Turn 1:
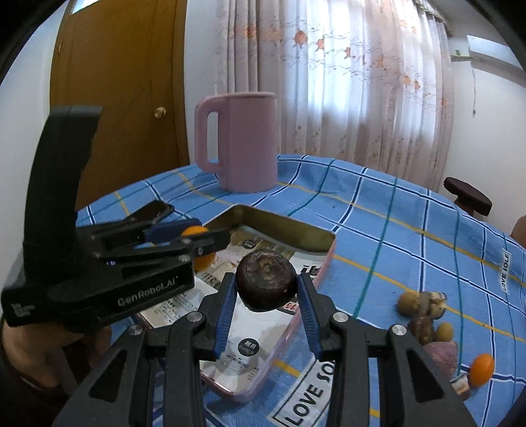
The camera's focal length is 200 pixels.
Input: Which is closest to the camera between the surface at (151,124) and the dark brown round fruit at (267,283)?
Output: dark brown round fruit at (267,283)
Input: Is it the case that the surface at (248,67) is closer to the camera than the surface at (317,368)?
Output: No
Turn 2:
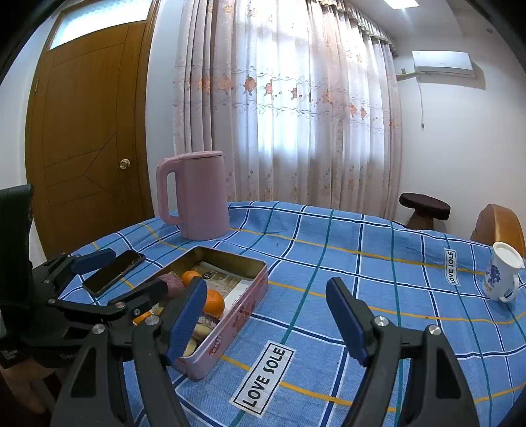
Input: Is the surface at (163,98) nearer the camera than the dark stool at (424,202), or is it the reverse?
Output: surface at (163,98)
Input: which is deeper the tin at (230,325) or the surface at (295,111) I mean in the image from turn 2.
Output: surface at (295,111)
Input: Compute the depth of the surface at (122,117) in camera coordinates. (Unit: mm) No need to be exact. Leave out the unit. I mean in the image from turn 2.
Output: 774
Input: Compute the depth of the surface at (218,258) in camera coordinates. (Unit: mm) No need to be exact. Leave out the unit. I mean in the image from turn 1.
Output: 256
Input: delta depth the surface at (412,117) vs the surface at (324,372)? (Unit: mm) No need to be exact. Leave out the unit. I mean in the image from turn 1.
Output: 1046
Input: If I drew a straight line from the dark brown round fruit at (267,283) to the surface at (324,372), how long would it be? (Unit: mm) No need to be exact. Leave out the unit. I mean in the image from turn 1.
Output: 108
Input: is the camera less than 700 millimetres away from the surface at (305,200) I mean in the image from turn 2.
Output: No
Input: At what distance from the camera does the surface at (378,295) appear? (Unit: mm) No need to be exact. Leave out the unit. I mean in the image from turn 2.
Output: 284
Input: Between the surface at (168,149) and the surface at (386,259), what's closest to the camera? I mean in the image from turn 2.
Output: surface at (386,259)
